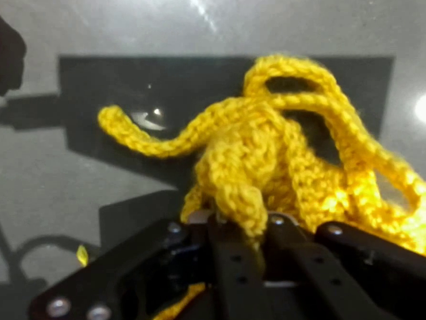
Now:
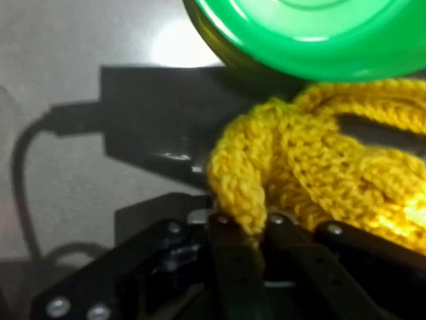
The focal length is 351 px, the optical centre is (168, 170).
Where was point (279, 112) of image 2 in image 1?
moved
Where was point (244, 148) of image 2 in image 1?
moved
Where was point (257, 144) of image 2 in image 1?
moved
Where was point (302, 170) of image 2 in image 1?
moved
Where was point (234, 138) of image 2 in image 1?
moved
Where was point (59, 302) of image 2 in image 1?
on the gripper
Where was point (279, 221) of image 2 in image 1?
on the gripper
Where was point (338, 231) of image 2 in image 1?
on the gripper
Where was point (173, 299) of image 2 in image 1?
on the gripper
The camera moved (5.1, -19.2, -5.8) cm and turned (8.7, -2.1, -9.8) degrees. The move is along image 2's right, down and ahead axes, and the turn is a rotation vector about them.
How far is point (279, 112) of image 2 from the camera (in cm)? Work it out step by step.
In image 1: it moved, so can't triangulate
Estimated depth: about 15.5 cm
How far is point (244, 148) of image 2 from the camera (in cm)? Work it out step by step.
In image 1: it moved, so can't triangulate
Estimated depth: about 14.6 cm
